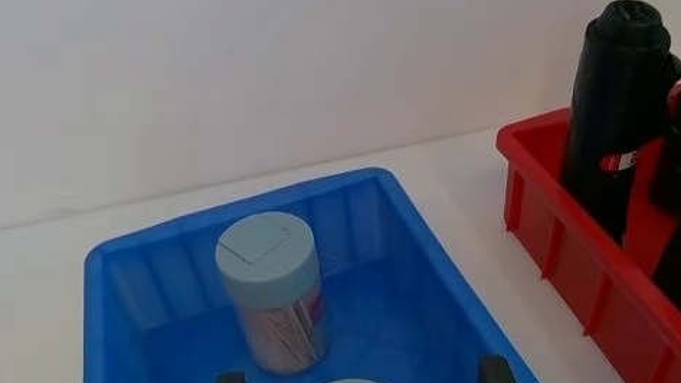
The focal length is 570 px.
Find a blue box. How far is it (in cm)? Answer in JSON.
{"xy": [412, 330], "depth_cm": 32.4}
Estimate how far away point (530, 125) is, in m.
0.367
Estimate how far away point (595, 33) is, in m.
0.266
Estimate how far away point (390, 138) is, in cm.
48.2
